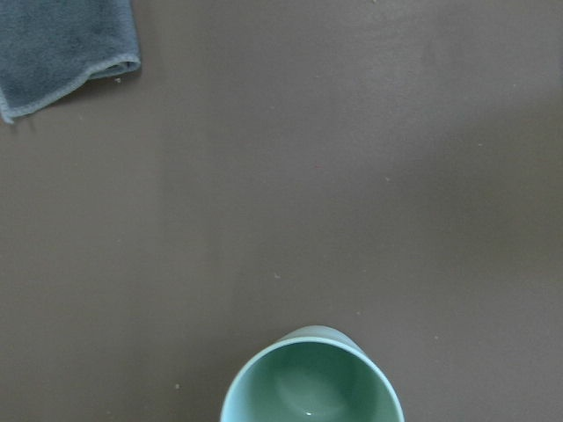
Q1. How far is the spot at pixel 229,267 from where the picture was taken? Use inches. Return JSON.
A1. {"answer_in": 10.3}

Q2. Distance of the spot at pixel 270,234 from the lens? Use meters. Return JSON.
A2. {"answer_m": 0.260}

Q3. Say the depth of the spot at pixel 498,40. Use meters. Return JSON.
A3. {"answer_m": 0.253}

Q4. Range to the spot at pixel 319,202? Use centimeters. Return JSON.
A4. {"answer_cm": 25.8}

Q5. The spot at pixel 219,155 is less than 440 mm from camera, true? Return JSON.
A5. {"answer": true}

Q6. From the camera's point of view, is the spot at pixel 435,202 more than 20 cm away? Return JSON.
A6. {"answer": true}

